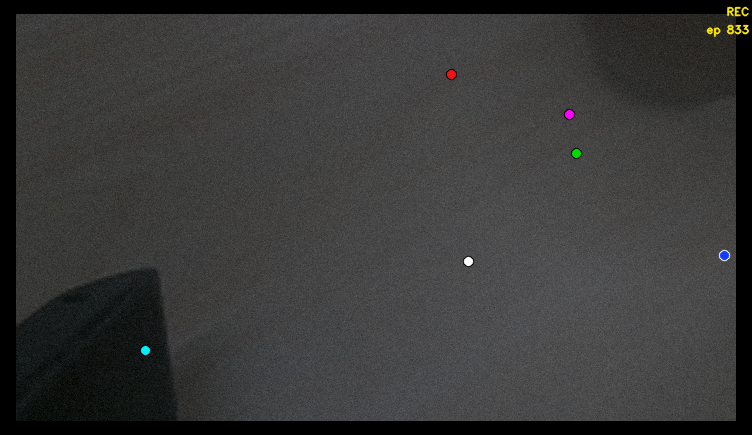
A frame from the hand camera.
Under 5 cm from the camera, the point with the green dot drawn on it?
No.
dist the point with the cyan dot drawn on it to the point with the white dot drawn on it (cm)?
Just about 5 cm.
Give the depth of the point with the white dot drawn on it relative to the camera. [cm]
Around 11 cm.
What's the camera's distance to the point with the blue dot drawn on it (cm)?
About 11 cm from the camera.
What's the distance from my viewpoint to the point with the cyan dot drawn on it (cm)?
That's 8 cm.
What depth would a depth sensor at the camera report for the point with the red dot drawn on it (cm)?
Roughly 13 cm from the viewpoint.
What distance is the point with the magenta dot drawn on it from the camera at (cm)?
I'd say 13 cm.
